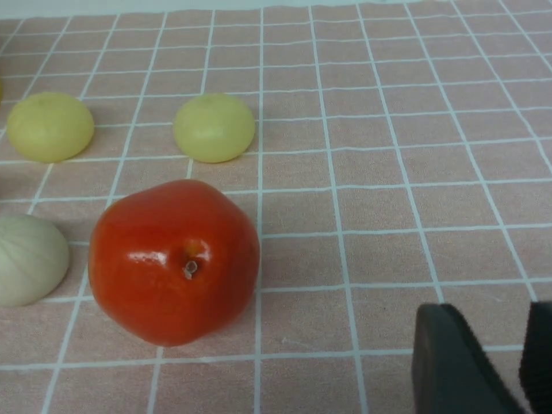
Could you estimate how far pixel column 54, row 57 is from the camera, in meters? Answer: about 0.487 meters
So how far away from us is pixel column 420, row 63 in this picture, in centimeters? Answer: about 45.2 centimeters
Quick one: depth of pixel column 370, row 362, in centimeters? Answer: about 25.1 centimeters
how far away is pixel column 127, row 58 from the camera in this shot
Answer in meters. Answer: about 0.479 meters
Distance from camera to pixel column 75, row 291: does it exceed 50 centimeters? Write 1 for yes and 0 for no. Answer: 0
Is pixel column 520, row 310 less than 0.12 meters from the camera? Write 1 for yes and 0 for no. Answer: 0
